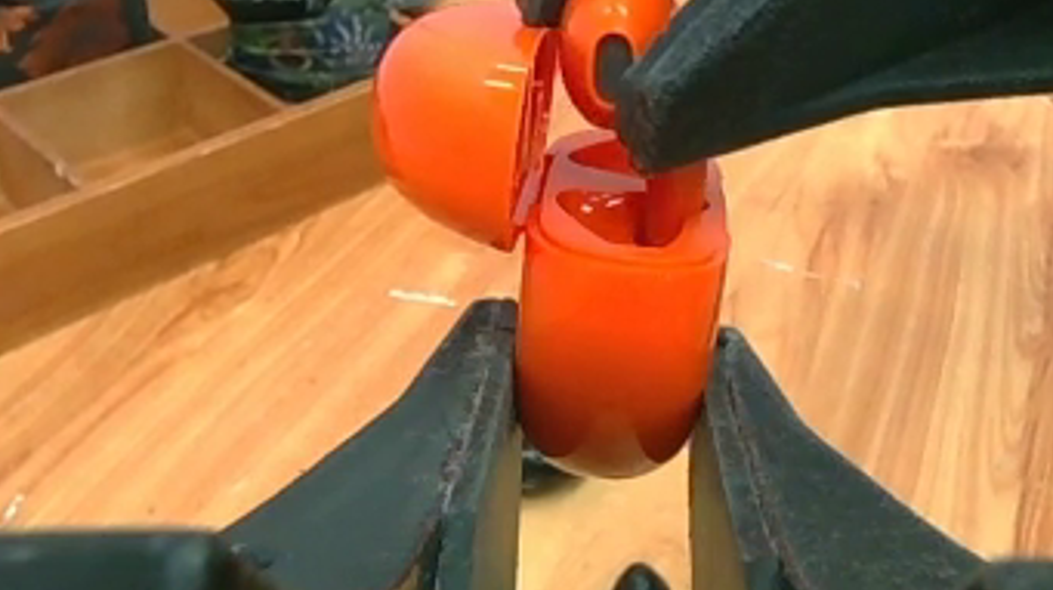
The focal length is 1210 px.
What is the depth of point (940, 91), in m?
0.12
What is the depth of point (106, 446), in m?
0.39
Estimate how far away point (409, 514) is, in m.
0.08
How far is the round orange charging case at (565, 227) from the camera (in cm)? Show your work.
True size ≈ 4.9 cm
Edge pixels: (505, 4), (632, 472)
Size in the image = √((632 - 505)² + (472 - 4)²) = 485 px
Distance from the camera = focal length × true size / size in the image = 1210 × 4.9 / 485 = 12.2 cm
